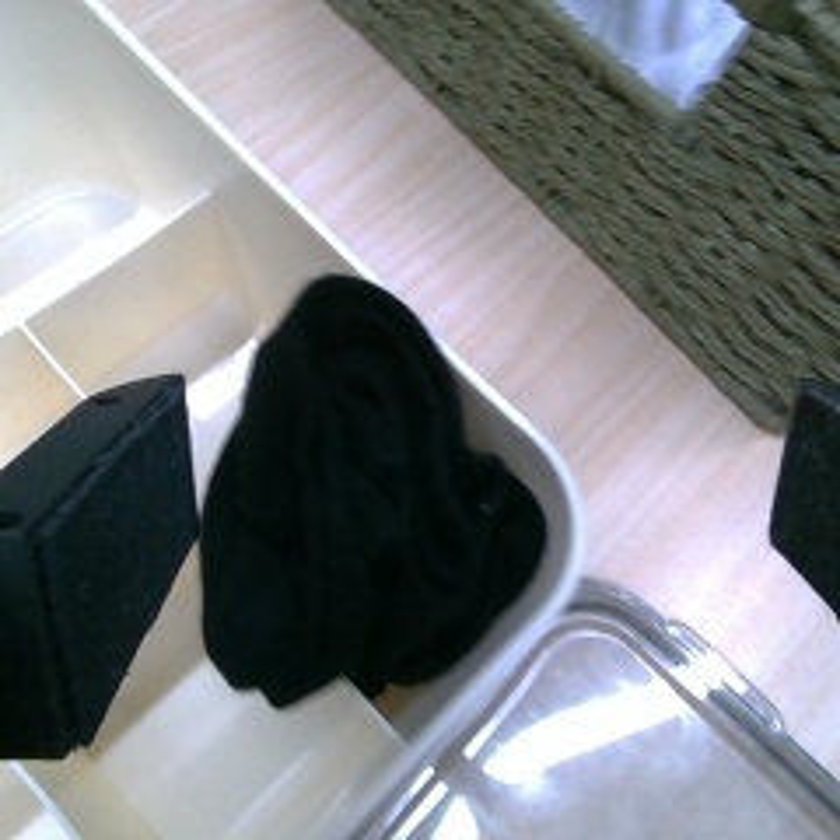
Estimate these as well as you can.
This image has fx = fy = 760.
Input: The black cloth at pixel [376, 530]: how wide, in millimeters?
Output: ~62 millimeters
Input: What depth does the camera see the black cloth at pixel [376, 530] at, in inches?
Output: ~5.7 inches
